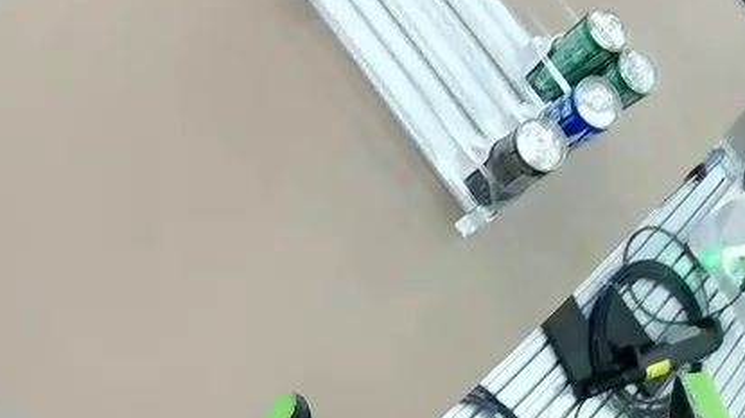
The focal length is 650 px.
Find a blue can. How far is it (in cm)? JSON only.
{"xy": [587, 108], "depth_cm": 58.5}
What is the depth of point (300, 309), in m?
0.572
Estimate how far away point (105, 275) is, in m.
0.507
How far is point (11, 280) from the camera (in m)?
0.471
